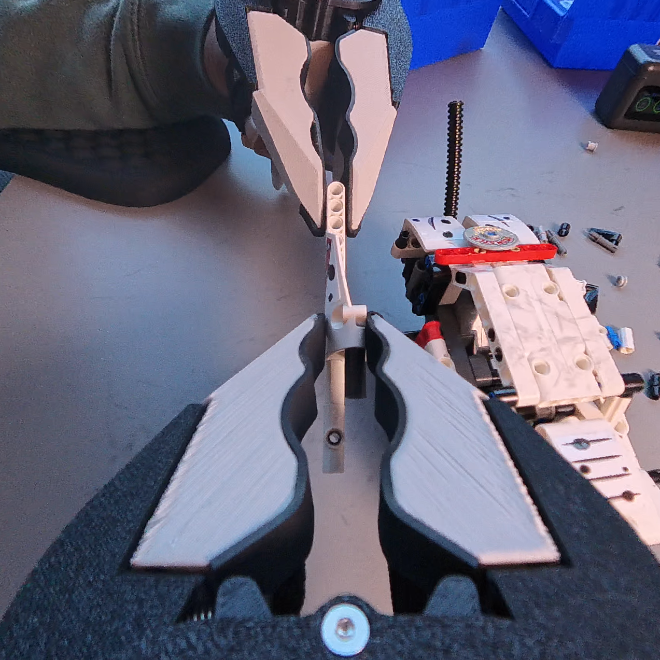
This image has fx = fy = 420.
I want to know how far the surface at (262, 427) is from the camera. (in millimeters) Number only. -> 87
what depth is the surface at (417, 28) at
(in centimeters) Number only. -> 42.9
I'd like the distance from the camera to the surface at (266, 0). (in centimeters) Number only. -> 20.2
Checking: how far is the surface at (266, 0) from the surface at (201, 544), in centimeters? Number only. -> 22.8
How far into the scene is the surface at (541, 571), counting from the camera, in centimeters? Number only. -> 5.8
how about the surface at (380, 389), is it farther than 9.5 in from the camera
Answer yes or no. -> No
